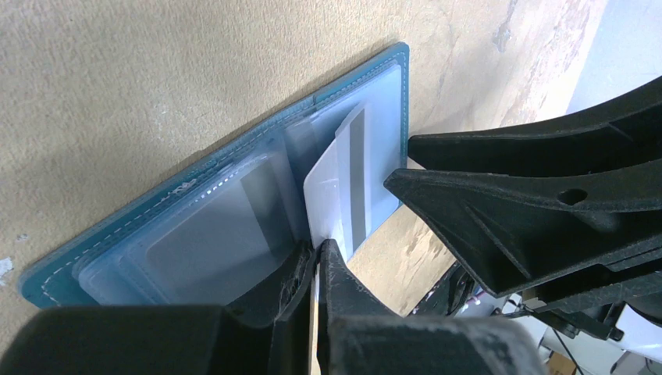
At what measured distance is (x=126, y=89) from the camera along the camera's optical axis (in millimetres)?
84

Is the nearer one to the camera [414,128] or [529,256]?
[529,256]

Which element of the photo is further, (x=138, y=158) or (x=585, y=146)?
(x=585, y=146)

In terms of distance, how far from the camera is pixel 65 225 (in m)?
0.09

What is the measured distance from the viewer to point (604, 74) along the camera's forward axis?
1.663 ft

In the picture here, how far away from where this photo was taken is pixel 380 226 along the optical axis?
217mm

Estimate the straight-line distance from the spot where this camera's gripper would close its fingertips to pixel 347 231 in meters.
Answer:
0.03

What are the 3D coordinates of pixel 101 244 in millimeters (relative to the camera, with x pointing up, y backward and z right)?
(-15, -90, -64)

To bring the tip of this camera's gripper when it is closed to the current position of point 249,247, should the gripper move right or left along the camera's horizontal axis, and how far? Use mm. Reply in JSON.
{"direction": "left", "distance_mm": 26}

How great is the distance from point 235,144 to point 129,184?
0.109 feet

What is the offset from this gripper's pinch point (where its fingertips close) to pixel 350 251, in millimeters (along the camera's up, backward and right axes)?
(-8, -35, 15)

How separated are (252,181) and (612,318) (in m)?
0.41

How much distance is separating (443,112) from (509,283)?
113mm

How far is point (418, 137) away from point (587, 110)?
0.261ft

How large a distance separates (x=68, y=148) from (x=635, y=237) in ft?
0.58

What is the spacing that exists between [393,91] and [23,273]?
0.15 metres

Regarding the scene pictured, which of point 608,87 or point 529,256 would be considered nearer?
point 529,256

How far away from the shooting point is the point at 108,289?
0.10 m

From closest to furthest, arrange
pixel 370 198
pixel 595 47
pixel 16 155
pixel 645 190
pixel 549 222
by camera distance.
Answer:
pixel 16 155 → pixel 645 190 → pixel 549 222 → pixel 370 198 → pixel 595 47

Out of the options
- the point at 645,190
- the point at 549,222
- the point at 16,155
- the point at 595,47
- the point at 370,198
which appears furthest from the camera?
the point at 595,47

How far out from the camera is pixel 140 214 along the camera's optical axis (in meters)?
0.10

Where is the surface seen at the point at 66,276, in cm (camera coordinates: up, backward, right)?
(-2.2, -8.7, -7.0)

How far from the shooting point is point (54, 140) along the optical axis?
7.8 centimetres

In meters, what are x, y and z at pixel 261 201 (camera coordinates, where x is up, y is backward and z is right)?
(-0.004, -0.127, -0.028)

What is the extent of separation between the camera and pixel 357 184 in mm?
164

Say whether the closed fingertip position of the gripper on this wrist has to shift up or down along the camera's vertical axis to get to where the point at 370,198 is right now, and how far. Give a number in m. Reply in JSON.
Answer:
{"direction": "up", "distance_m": 0.021}

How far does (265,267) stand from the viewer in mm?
142
